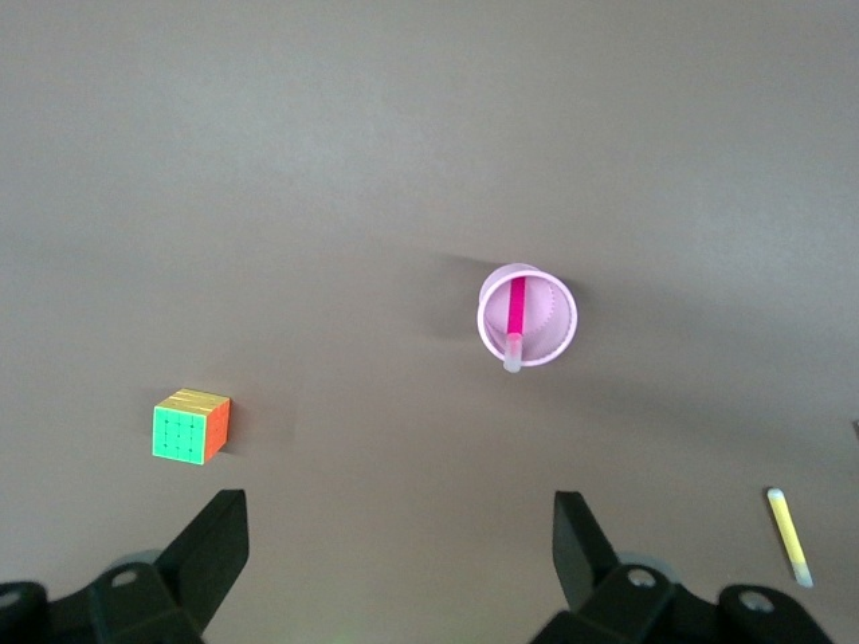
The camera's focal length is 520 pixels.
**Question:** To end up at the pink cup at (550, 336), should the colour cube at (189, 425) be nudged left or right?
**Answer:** right

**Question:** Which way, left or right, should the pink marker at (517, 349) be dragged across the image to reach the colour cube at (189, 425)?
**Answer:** left

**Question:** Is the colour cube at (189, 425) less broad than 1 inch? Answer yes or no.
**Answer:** no

